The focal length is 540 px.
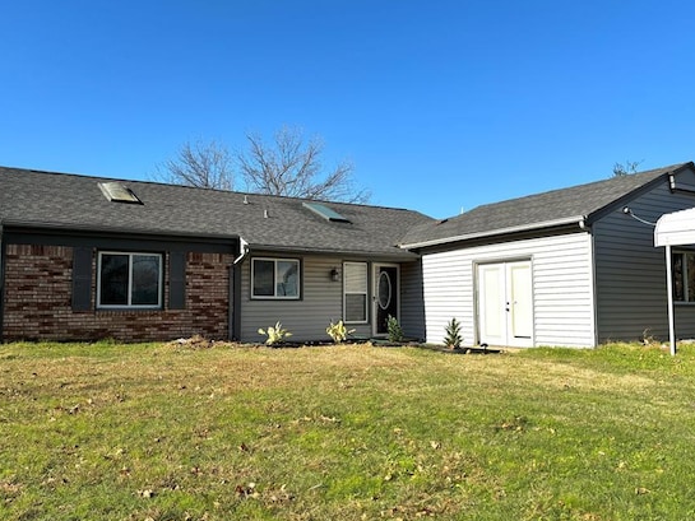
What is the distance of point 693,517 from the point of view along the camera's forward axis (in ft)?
9.79

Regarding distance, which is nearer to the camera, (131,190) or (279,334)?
(279,334)

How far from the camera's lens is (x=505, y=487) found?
137 inches

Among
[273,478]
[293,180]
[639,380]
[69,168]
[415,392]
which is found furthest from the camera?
[293,180]

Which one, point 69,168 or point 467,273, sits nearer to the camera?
point 467,273

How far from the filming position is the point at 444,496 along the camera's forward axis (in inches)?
132

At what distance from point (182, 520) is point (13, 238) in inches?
437

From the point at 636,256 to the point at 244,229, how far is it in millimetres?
9649

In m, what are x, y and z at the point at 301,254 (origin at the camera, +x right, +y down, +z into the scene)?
(-1.22, -0.17, 14.59)

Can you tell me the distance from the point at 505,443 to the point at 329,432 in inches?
58.7

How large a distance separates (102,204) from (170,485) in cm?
1210

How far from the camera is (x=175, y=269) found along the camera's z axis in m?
13.6

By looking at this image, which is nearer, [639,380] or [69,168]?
[639,380]

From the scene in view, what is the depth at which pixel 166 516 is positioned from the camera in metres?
3.11

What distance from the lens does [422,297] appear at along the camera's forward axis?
15.9 metres

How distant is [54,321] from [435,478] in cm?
1120

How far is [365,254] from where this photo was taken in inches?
605

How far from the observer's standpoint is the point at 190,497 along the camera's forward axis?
11.1ft

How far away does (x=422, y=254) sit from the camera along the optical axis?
52.8 feet

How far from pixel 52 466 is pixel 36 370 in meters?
5.24

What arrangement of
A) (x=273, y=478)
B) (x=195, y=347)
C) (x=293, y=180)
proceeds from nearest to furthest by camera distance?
(x=273, y=478) < (x=195, y=347) < (x=293, y=180)

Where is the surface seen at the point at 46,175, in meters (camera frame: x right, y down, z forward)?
(-8.47, -2.41, 15.67)

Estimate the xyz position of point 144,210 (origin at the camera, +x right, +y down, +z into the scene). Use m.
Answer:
(-5.27, -1.29, 14.38)
